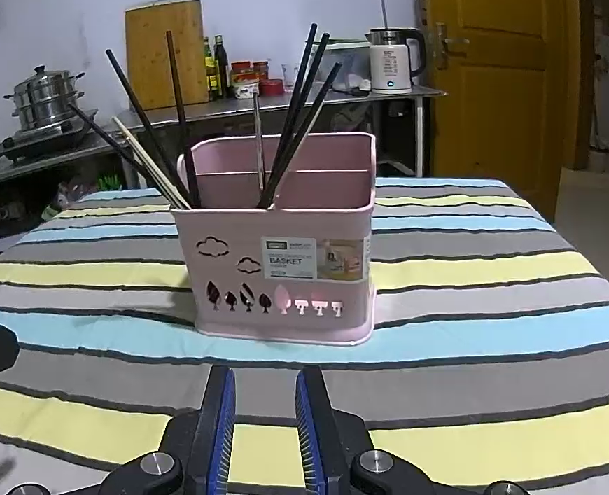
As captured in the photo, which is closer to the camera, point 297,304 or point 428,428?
point 428,428

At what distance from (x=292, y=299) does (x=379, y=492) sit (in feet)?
0.812

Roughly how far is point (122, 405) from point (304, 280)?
159 mm

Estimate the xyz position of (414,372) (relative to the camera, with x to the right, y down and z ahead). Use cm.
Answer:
(7.8, 8.5, 28.5)

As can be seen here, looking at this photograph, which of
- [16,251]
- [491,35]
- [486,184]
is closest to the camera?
[16,251]

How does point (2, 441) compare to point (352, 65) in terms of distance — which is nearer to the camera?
point (2, 441)

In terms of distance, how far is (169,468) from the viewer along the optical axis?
2.83 inches

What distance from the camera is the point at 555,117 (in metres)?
1.773

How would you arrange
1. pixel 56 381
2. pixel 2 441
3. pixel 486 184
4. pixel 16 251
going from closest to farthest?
pixel 2 441
pixel 56 381
pixel 16 251
pixel 486 184

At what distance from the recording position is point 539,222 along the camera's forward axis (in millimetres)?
474

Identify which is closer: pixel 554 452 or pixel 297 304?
pixel 554 452

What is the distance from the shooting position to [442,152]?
1.672 m

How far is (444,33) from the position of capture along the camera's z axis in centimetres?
146.5

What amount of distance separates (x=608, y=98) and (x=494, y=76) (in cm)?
221.2

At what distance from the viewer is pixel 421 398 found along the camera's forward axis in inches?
10.41

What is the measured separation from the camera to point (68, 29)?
55.06 inches

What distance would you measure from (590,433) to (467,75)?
164.2 cm

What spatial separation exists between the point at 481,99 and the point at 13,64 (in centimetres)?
194.6

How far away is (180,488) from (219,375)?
0.138 ft

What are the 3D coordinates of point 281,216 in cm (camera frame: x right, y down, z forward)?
(-1.5, -2.0, 28.4)

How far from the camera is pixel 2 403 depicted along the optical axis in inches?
10.36

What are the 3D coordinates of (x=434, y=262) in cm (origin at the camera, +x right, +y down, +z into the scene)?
(12.9, 1.3, 41.5)

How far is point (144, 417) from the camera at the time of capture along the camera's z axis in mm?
260
